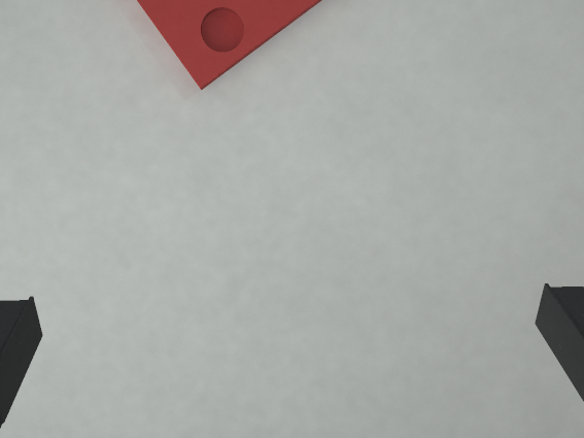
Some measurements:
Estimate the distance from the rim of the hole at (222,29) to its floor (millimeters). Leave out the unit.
10

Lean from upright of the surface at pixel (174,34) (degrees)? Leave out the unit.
90

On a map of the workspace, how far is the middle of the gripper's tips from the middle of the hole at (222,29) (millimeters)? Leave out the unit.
98

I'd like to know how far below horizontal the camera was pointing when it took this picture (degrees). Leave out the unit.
81

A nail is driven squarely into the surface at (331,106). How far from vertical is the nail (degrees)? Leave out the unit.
0

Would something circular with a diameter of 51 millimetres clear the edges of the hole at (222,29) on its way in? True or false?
False.

